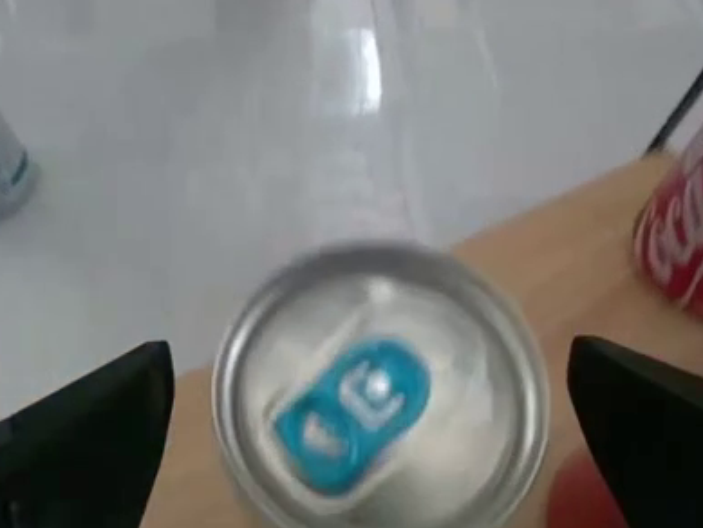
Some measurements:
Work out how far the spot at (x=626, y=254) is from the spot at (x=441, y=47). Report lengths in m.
roughly 0.207 meters

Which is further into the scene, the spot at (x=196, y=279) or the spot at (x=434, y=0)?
the spot at (x=434, y=0)

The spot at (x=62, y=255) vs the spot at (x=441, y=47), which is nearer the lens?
the spot at (x=62, y=255)

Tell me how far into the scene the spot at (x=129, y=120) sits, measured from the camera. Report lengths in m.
roughly 0.359 meters

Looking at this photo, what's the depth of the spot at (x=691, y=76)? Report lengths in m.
roughly 0.391 meters

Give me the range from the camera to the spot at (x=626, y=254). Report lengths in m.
roughly 0.258 meters

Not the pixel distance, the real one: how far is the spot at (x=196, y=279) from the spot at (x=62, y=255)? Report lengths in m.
roughly 0.075 meters

